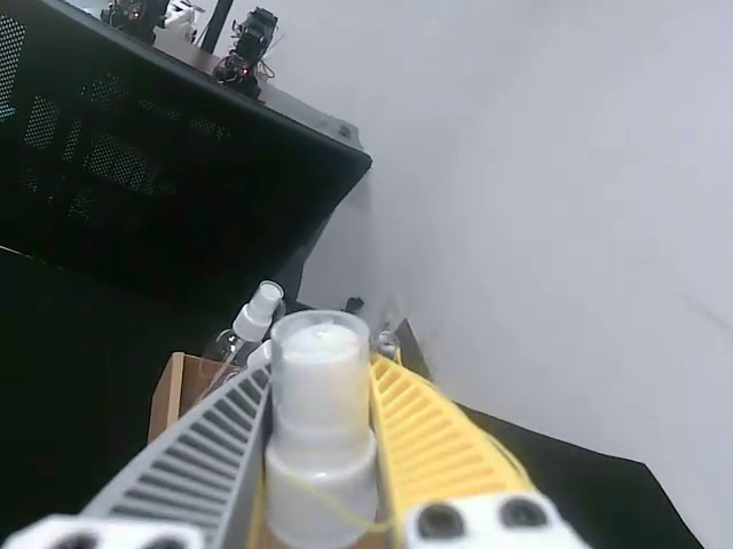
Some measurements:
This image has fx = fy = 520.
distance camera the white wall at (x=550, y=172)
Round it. Approx. 1.17 metres
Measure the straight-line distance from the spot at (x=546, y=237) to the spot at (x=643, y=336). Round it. Approx. 0.33 metres
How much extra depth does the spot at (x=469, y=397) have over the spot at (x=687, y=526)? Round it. Approx. 0.55 metres
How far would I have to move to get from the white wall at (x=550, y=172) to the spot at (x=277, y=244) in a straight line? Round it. Approx. 0.73 metres
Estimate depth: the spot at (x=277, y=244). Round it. Approx. 0.71 metres
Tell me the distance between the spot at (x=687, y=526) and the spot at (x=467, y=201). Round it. Approx. 0.94 metres
